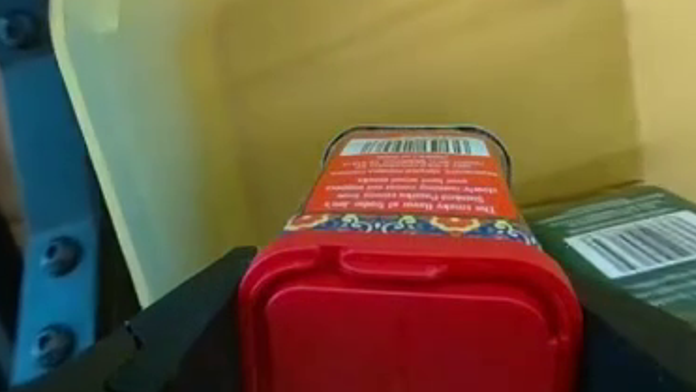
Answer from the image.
### The red flip lid at (411, 347) to the point at (550, 120), how far? (Unit: cm) Leave out the unit.
10.9

### I need to know which of the point at (441, 12) and the point at (122, 366) is farther from the camera.
point at (441, 12)

### please estimate depth for the red flip lid at (411, 347)
(Unit: cm) Leave out the unit.
8.0

### farther from camera: the point at (252, 4) or the point at (21, 134)?
point at (252, 4)

### Kindly provide the distance between the point at (252, 4) and the point at (533, 197). (Unit: cm) Leave out the unit.
9.6

### Give me the direct distance from the point at (441, 12) to the point at (21, 134). (Unit: cm) Leave out the unit.
10.9

### how far away is the point at (550, 120) from the camera in this shot
(Unit: cm) Leave out the unit.
16.9

### Please give distance of the point at (122, 366) from the point at (481, 29). (Unit: cm) Leave out the unit.
13.0

